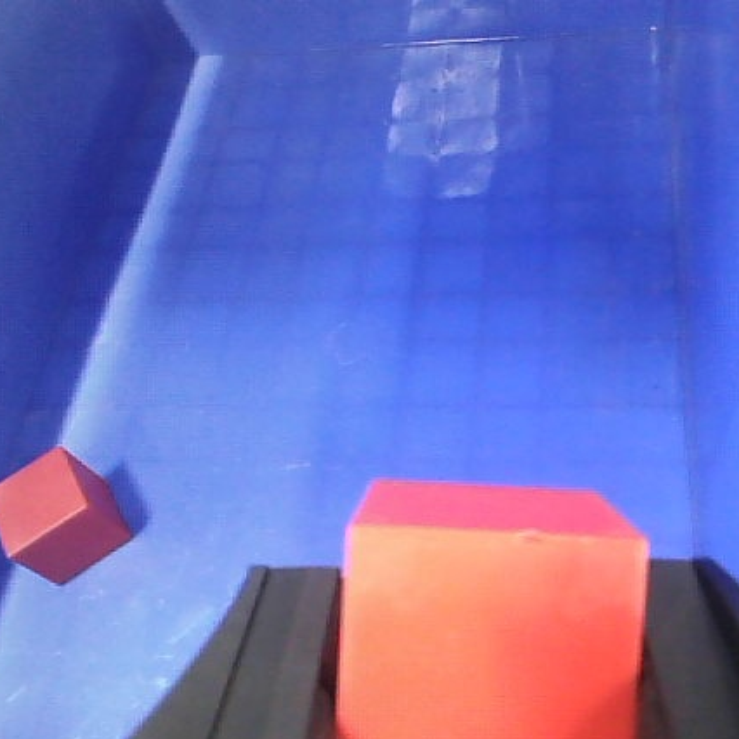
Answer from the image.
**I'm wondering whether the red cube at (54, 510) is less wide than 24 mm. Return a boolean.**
false

